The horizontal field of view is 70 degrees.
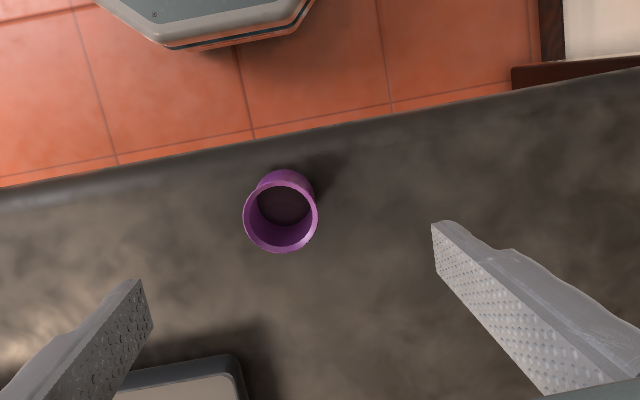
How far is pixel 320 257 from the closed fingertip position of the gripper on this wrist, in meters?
0.146

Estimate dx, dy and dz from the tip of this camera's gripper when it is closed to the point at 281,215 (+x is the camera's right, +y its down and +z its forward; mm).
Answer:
(-16, -22, 134)

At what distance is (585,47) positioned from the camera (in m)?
0.869

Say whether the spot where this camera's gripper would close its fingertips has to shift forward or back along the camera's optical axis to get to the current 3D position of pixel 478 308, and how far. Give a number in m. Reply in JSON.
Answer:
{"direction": "back", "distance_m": 0.045}

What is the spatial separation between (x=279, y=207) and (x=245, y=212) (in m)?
0.051

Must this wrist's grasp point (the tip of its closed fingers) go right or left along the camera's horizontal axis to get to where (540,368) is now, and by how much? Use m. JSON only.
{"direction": "right", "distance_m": 0.071}

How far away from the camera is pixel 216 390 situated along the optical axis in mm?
367

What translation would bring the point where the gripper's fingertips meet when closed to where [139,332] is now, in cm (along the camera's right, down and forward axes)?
(-6.1, 2.1, -1.7)

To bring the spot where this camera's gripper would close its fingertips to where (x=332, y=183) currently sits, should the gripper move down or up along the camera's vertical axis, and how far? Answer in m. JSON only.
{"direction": "up", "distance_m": 0.045}

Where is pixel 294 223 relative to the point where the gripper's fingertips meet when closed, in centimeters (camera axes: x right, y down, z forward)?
(-0.6, -1.6, 13.5)

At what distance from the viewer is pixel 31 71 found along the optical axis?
1.006m

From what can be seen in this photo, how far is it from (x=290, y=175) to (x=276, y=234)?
1.66 inches

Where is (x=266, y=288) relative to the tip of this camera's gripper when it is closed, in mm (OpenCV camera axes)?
(-29, 35, 150)

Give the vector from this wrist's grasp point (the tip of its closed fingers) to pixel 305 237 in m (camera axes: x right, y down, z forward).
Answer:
(0.003, -0.009, 0.090)

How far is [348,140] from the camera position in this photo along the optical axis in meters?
0.332

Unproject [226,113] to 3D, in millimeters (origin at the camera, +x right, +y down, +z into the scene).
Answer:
(-211, -195, 1038)

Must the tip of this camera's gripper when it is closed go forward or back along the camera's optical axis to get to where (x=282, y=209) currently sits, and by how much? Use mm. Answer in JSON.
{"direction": "forward", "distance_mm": 132}

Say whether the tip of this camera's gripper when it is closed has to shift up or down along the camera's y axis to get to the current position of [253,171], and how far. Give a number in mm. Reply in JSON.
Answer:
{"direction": "up", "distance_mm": 54}

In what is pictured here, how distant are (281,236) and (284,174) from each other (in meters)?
0.043

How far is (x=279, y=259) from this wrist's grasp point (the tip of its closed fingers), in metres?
0.147
